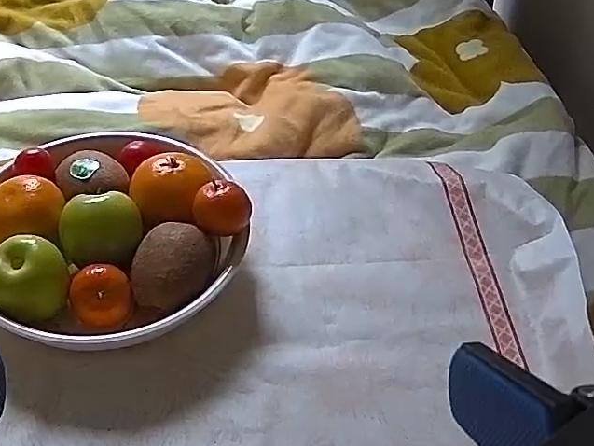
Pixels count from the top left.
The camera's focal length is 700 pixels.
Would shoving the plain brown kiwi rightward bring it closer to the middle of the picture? yes
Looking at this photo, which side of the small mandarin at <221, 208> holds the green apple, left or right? left
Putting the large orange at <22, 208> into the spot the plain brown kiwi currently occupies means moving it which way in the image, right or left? right
